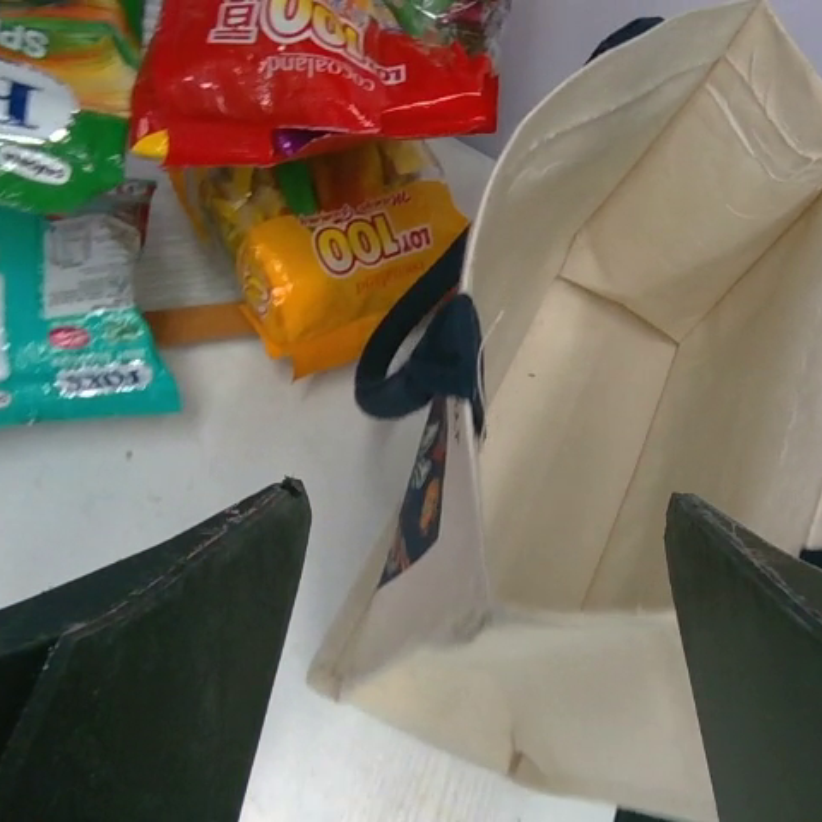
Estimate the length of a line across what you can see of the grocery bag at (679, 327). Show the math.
Real span ≈ 39.0 cm
Edges: (478, 763), (803, 59)
Span in the image = sqrt((803 - 478)^2 + (763 - 59)^2) = 775 px
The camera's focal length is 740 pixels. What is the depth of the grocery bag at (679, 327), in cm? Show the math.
Distance = focal length * real span / span in the image = 740 * 39.0 / 775 = 37.2 cm
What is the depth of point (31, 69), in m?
0.284
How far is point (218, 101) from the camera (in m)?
0.283
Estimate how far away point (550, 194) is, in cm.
34.7
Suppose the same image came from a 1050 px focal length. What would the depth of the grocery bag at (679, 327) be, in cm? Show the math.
Distance = focal length * real span / span in the image = 1050 * 39.0 / 775 = 52.8 cm
